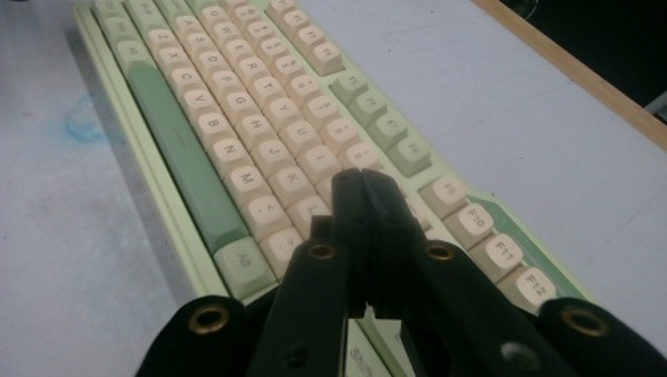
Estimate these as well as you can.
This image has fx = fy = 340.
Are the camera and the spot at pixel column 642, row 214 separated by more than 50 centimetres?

no

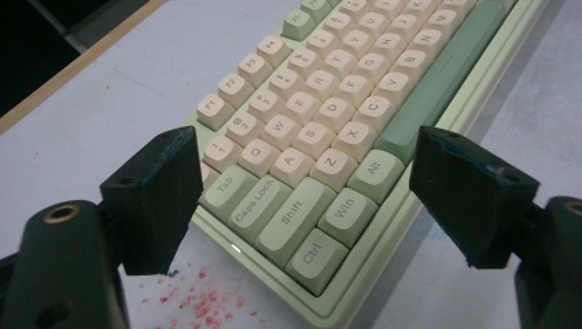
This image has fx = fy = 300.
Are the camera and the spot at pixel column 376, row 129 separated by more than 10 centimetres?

yes

